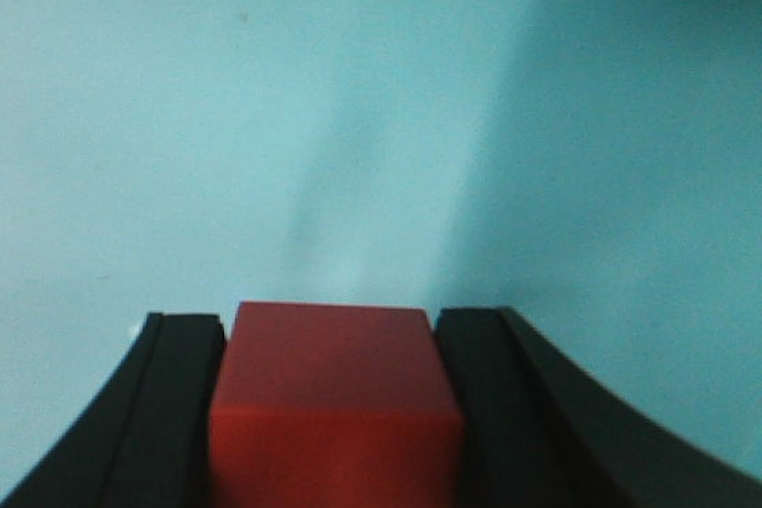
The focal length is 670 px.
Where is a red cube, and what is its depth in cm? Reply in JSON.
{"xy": [337, 421], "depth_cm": 8.7}
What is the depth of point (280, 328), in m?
0.107
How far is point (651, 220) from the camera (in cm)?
15.7
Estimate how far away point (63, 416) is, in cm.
16.4
